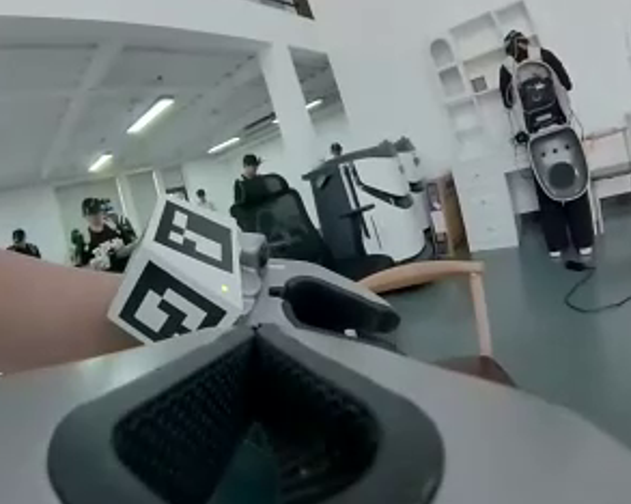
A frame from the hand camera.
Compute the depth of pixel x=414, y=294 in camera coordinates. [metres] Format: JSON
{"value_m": 2.328}

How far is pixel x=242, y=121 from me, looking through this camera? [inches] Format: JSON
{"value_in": 215.0}

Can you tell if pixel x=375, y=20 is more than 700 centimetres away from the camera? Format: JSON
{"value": false}

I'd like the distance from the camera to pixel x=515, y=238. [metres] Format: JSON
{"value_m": 2.438}

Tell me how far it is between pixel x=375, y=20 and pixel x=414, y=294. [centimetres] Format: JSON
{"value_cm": 264.3}

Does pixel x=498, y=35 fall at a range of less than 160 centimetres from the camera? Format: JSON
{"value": false}

